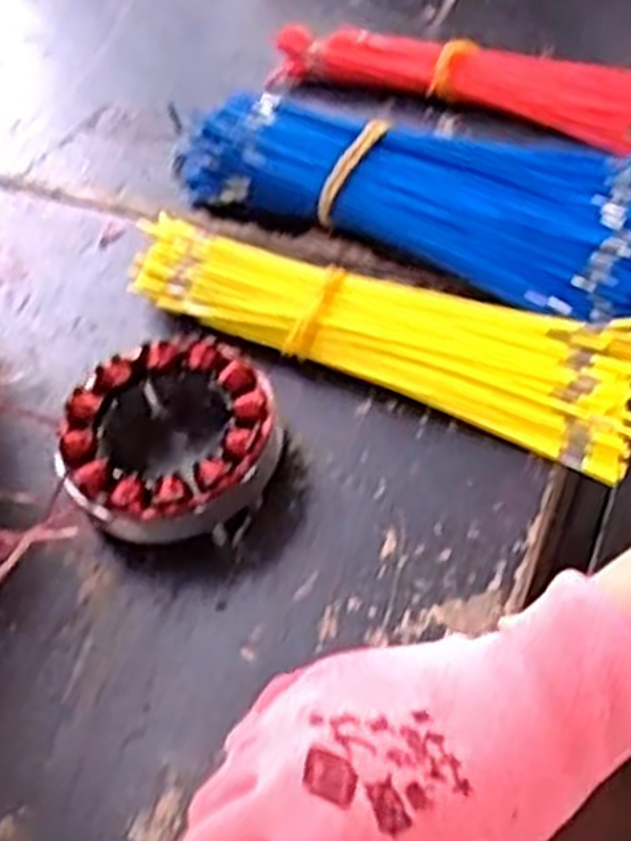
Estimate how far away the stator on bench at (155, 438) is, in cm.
46.2
